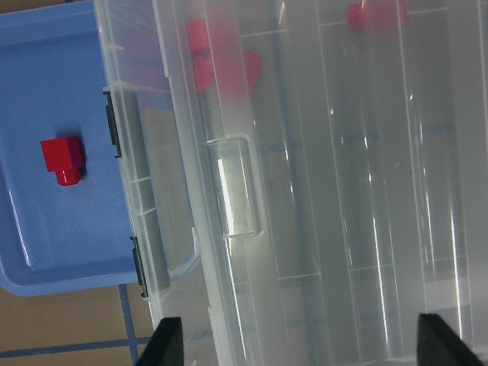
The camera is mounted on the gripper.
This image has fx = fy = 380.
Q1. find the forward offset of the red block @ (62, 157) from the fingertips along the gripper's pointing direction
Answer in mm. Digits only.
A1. 290

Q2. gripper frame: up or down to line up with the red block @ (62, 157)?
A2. up

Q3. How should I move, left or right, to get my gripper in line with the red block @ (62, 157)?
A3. left

